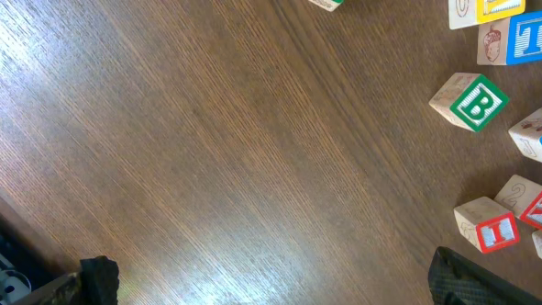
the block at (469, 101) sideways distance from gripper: 146 mm right
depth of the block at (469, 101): 210 mm
